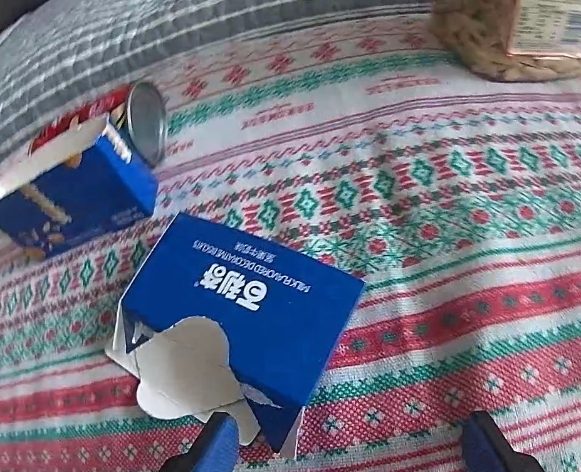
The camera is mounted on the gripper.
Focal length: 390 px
Between the spot at (x=276, y=34) and the spot at (x=565, y=314), how far is it? (in centimetres) Leave out the unit. -> 25.3
depth of the spot at (x=565, y=314)
(in centimetres) Leave out the unit. -> 11.4
The spot at (x=278, y=113) — depth? (in centimetres) Leave out the unit. -> 21.1
how far is it the spot at (x=160, y=52) to the spot at (x=278, y=113)
(in centimetres) Leave out the unit. -> 14.1
